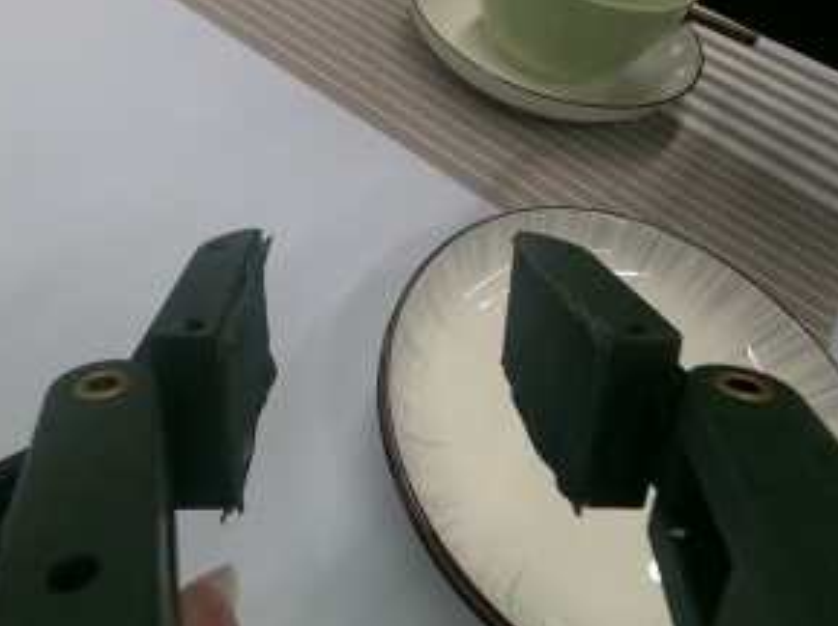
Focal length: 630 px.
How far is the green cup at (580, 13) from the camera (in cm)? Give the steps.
Physical span ≈ 10.2 cm
Endpoints: (482, 13), (685, 13)
Span in pixels = 685 - 482 = 203 px
Distance from the camera = focal length × physical span / span in pixels = 630 × 10.2 / 203 = 31.7 cm
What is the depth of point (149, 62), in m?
0.33
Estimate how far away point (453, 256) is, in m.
0.24
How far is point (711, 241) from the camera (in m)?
0.32
